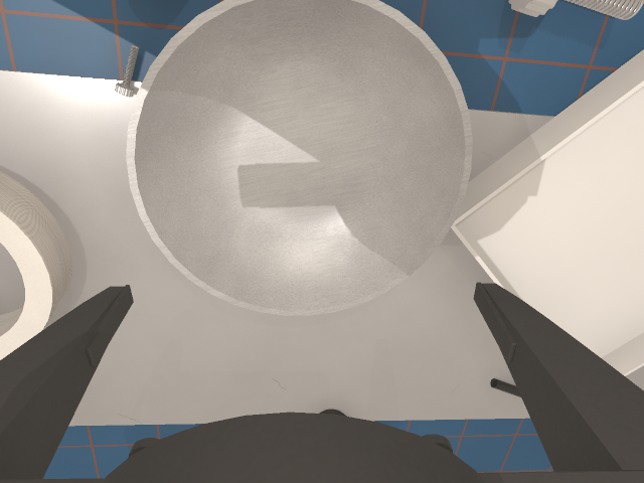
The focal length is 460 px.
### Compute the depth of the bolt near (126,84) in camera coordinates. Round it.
That's 18 cm.

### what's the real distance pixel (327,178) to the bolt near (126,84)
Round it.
Close to 9 cm.

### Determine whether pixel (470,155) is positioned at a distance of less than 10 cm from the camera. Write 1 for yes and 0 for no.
0

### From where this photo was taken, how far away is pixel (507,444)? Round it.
The depth is 33 cm.

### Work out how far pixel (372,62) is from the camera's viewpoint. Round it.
Its depth is about 18 cm.

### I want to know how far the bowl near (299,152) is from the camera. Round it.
Roughly 21 cm.

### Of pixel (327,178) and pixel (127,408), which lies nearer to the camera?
It looks like pixel (327,178) is nearer.

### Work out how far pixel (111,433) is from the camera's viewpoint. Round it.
Somewhere near 28 cm.

